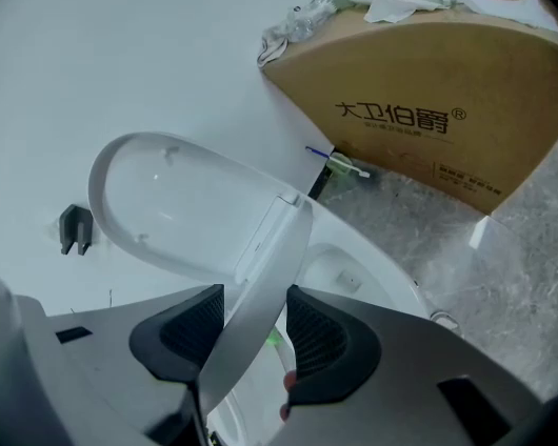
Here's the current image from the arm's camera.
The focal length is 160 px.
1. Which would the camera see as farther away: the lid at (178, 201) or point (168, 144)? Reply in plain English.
Of the lid at (178, 201) and point (168, 144), the one with the larger depth is the lid at (178, 201).
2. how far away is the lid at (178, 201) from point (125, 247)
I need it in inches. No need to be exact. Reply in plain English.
As the crow flies, point (125, 247) to the lid at (178, 201) is 8 in.
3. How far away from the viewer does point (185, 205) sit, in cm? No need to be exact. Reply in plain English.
The range from the camera to point (185, 205) is 37 cm.
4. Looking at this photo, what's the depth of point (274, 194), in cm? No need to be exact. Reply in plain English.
Relative to the camera, point (274, 194) sits at a depth of 45 cm.
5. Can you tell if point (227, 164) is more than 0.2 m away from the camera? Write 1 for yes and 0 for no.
1
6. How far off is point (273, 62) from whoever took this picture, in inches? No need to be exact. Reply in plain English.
Point (273, 62) has a depth from the camera of 15 in.
